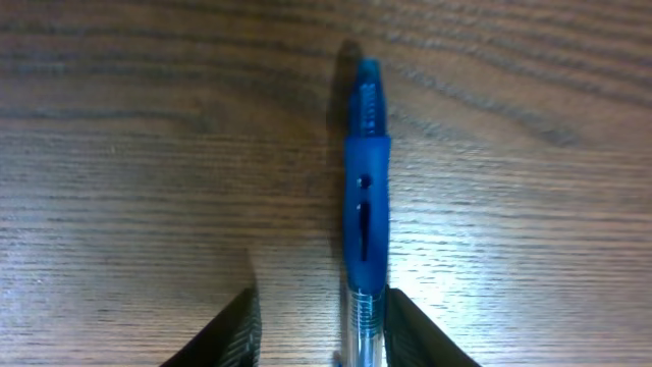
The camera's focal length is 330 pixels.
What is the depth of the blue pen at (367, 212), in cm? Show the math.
Actual size: about 1.1 cm
Endpoints: (343, 212), (388, 213)
Size in pixels = sqrt((388 - 343)^2 + (213 - 212)^2) = 45 px
Distance from the camera = focal length * actual size / size in pixels = 330 * 1.1 / 45 = 8.1 cm
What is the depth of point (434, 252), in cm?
9.7
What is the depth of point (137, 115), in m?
0.08
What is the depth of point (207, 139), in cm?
8.3
